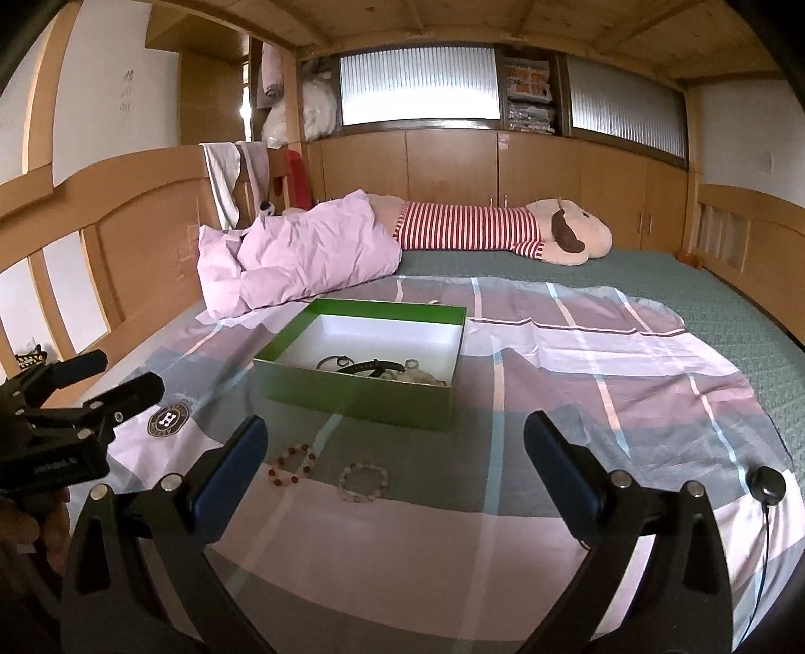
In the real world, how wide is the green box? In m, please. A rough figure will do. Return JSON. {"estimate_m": 0.29}
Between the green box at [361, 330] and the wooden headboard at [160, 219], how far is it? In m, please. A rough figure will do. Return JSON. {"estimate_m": 0.58}
